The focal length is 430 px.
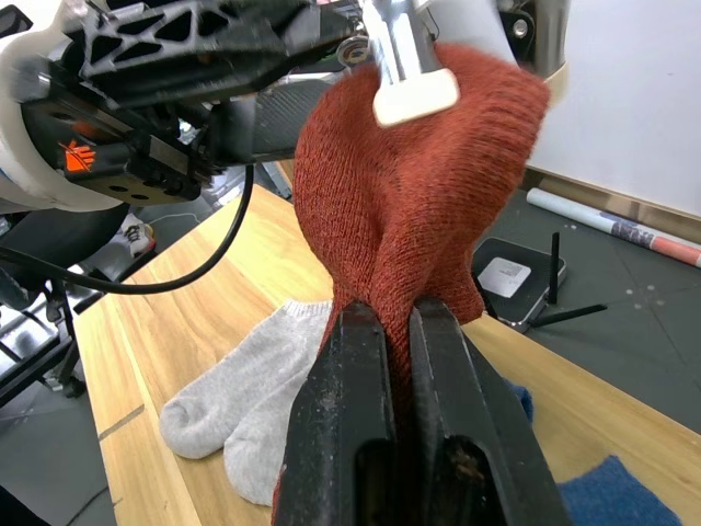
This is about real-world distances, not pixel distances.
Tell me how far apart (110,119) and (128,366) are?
15.20 inches

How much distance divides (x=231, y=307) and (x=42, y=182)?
309 millimetres

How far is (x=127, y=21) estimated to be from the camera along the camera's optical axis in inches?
4.39

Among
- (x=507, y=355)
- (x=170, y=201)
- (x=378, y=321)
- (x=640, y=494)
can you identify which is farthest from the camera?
(x=507, y=355)

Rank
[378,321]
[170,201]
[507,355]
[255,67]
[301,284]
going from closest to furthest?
[378,321] → [255,67] → [170,201] → [507,355] → [301,284]

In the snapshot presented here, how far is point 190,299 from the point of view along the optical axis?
48.3cm

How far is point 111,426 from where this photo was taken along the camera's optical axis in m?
0.391

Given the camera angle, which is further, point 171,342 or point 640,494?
point 171,342

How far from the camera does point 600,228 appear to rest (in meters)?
1.151

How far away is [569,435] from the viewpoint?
0.251 metres

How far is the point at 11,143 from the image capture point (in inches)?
5.29

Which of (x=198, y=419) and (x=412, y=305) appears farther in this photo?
(x=198, y=419)

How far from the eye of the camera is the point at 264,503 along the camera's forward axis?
0.939 ft

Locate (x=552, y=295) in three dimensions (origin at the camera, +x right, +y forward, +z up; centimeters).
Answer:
(47.5, 101.9, -7.7)

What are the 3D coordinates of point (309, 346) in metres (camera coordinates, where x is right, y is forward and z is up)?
(-0.035, 0.348, -0.068)

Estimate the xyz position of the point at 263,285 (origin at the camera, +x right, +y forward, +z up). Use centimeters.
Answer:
(-9.3, 45.1, -2.4)

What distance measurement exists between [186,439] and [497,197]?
1.112ft

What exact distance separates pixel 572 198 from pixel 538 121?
51.83 inches

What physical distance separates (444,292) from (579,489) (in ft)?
0.650

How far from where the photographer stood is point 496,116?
0.081 m

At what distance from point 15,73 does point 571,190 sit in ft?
4.353

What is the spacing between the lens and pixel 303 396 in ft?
0.218

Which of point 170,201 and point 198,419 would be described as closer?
point 170,201
